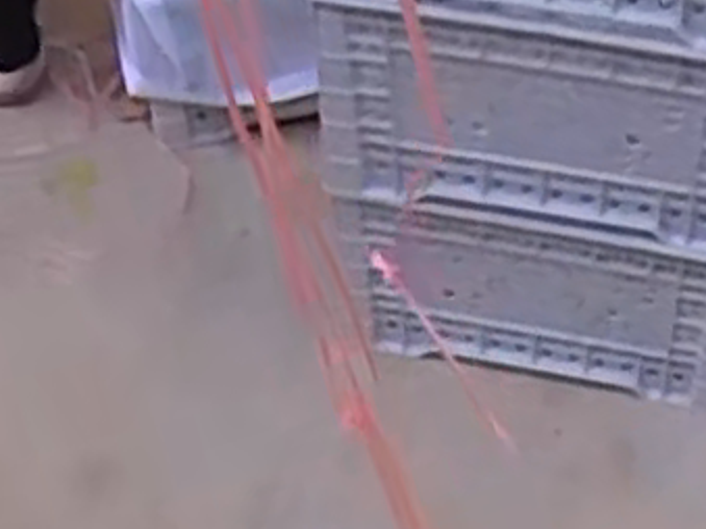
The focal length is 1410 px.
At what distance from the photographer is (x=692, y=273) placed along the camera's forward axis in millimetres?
1277

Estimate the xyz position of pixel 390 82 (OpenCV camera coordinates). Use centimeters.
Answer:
(3.3, -15.7, 122.0)

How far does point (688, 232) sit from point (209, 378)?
53.7 cm

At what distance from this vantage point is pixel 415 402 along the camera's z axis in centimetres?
141.6

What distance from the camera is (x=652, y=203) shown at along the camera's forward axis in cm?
123.5

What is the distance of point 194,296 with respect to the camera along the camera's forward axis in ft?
5.283

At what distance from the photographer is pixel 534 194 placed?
127.3 cm

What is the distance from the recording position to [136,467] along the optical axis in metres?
1.444

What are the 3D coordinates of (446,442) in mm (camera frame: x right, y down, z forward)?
(94, 173, 1393)

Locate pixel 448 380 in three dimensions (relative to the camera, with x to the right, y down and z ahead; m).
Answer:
(0.099, 0.116, 1.443)

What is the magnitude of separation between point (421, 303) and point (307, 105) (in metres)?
0.372

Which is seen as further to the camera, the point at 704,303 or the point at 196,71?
the point at 196,71

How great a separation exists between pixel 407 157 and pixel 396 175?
0.028 metres

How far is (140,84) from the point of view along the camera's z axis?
1.636 m

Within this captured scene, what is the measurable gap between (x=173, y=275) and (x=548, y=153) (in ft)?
1.799

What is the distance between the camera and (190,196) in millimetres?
1680

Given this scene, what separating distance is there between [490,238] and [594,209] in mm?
115

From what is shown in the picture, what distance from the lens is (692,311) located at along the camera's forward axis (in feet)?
4.296

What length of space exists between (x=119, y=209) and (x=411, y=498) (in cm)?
53.6

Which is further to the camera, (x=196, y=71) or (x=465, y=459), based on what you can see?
(x=196, y=71)
